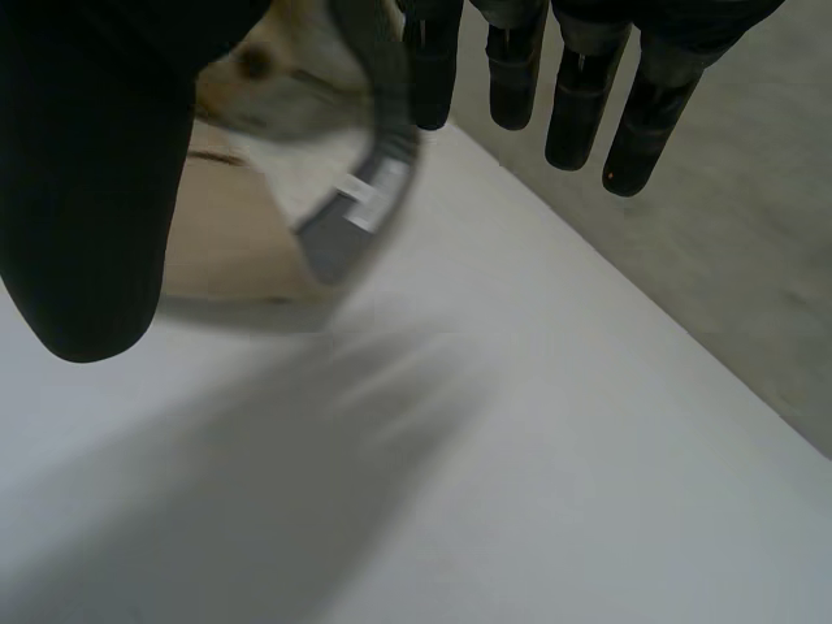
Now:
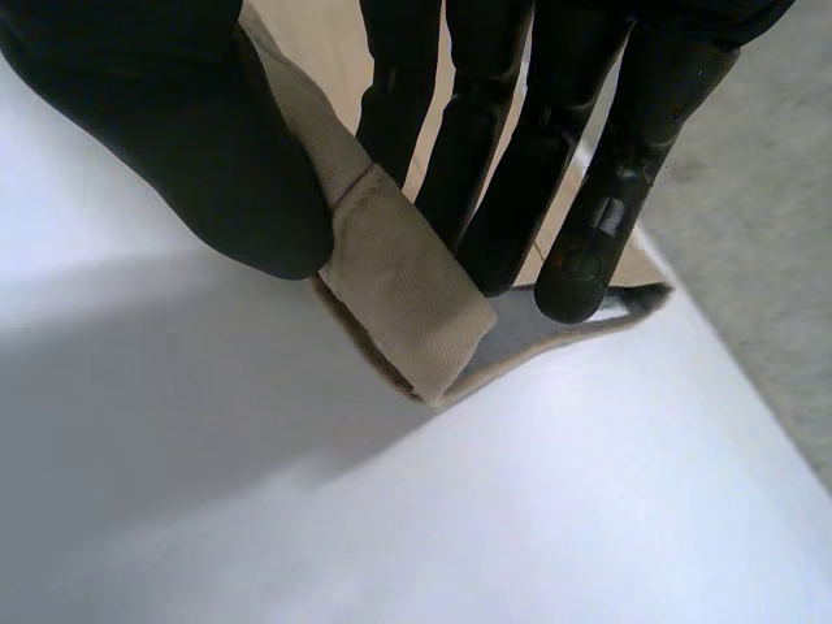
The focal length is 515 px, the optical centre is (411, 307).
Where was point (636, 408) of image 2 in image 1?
[640, 413]
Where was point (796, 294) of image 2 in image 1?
[749, 291]
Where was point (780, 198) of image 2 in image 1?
[714, 215]
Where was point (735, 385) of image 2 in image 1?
[721, 379]
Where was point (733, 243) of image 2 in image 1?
[687, 259]
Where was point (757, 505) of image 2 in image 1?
[767, 479]
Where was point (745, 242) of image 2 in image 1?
[696, 256]
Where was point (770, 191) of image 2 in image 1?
[704, 212]
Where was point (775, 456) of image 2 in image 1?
[773, 434]
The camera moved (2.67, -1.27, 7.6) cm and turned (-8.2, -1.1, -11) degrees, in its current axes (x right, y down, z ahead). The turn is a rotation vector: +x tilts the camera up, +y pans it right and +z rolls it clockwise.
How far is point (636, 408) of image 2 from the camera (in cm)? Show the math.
Match in image 1: (640, 413)
Lens distortion: small
Corrected for the turn = (640, 413) rotated by (8.2, 1.1, 11) degrees = (629, 381)
Shift in y = 381 − 408 = -27 px
Pixels from centre = 381 − 307 = 74 px
Depth = (focal length × move down − pixels from centre × move ahead) / shift = (515 × (-1.27) − 74 × 7.6) / (-27) = (-654.05 − 562.4) / (-27) = -1216.45 / (-27) = 45.1 cm
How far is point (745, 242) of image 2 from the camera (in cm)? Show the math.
Match in image 1: (696, 256)
Lens distortion: small
Corrected for the turn = (696, 256) rotated by (8.2, 1.1, 11) degrees = (726, 238)
Shift in x = 726 − 745 = -19 px
Pixels from centre = 726 − 411 = 315 px
Depth = (focal length × move right − pixels from centre × move ahead) / shift = (515 × 2.67 − 315 × 7.6) / (-19) = (1375.05 − 2394) / (-19) = -1018.95 / (-19) = 53.6 cm
